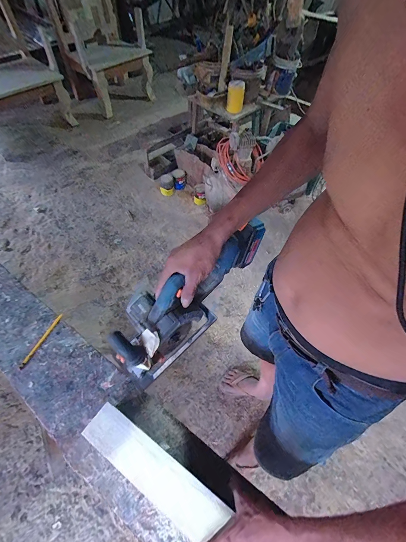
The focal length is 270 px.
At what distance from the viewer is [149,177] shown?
6.890 feet

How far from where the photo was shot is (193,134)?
2.00 metres

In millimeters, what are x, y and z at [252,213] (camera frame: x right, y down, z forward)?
(92, -106, 491)

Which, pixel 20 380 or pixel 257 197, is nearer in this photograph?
pixel 257 197

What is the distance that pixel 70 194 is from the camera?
199.8 centimetres

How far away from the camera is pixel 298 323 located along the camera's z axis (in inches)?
15.97

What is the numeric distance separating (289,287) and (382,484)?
1271 mm

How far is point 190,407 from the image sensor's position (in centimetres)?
123.5

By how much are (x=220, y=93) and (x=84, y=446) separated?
1.84 m

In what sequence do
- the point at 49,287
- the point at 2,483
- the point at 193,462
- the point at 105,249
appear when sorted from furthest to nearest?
1. the point at 105,249
2. the point at 49,287
3. the point at 2,483
4. the point at 193,462

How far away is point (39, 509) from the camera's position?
1016 millimetres

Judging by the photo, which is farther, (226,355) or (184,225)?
(184,225)

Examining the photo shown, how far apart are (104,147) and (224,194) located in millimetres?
1357

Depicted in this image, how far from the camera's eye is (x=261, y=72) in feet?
5.43

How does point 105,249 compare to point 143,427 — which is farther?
point 105,249

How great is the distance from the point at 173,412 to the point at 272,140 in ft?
5.35

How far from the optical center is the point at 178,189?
6.677 ft

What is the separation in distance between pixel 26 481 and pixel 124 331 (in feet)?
2.28

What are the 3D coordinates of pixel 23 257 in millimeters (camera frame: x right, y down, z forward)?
(-1105, -84, 1642)

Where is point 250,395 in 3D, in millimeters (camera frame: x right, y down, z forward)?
(224, 583, 1248)

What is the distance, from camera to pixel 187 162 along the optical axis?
200.8 cm

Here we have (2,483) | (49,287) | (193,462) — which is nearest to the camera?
(193,462)

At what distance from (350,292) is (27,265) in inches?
70.46
